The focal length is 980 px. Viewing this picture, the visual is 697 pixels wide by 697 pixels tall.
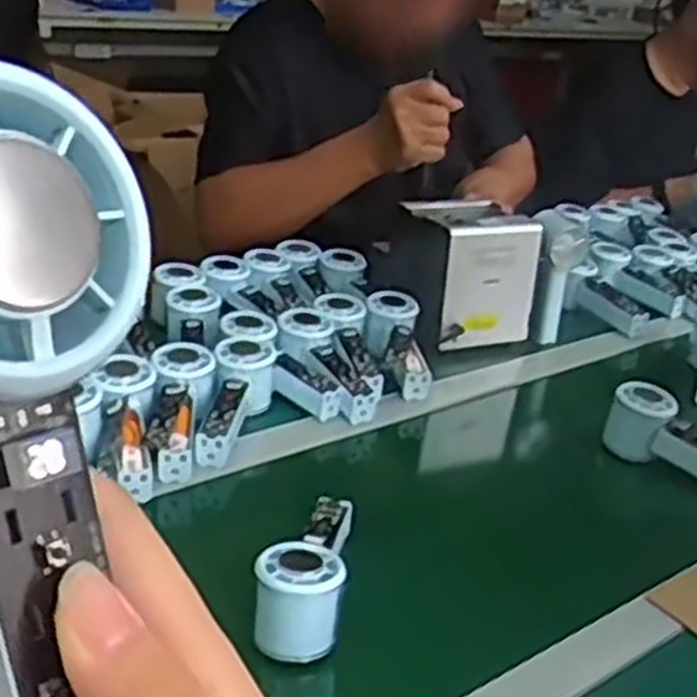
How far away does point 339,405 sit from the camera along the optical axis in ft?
2.982

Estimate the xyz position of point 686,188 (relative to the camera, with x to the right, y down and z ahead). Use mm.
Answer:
(549, -260, 1566)

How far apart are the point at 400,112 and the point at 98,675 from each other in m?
0.974

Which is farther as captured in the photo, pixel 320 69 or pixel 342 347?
pixel 320 69

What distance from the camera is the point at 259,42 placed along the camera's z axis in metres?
1.241

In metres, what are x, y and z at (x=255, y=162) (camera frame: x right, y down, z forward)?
(-0.120, -0.240, 1.267)

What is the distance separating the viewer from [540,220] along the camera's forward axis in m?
1.072

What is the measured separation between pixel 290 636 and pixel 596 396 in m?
0.684

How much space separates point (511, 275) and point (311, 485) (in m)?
0.328

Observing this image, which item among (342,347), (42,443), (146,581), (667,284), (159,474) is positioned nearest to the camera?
(42,443)

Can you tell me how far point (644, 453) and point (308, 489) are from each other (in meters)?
0.317

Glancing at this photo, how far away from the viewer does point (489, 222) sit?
1.053m

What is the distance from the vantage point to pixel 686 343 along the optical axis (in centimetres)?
120.1

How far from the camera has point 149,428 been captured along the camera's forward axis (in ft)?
2.634

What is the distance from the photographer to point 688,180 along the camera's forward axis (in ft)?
5.130

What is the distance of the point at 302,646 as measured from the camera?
24.92 inches

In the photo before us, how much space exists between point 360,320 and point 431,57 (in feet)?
1.202

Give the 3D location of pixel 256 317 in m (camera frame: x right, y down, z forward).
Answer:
(-0.091, -0.031, 0.973)

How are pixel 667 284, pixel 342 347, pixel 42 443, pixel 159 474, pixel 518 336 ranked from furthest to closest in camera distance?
1. pixel 667 284
2. pixel 518 336
3. pixel 342 347
4. pixel 159 474
5. pixel 42 443

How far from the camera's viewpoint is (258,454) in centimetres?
88.7

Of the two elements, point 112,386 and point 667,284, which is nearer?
point 112,386

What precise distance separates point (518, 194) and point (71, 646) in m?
1.382

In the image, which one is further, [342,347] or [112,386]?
[342,347]
